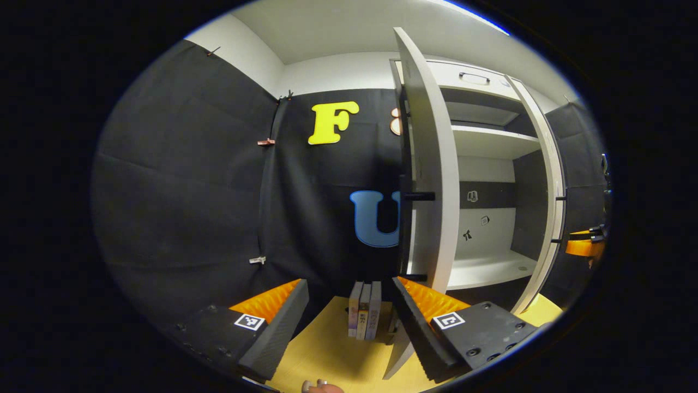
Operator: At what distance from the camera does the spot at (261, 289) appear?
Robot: 76.7 cm
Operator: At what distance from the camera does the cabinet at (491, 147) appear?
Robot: 42.1 cm
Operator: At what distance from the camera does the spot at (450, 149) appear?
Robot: 12.7 cm
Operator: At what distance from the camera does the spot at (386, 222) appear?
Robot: 86.0 cm
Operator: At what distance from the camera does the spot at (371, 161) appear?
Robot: 85.6 cm
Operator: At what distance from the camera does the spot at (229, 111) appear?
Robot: 53.9 cm
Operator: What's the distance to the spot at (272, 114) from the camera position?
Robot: 82.2 cm
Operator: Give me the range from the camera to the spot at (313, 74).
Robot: 92.3 cm
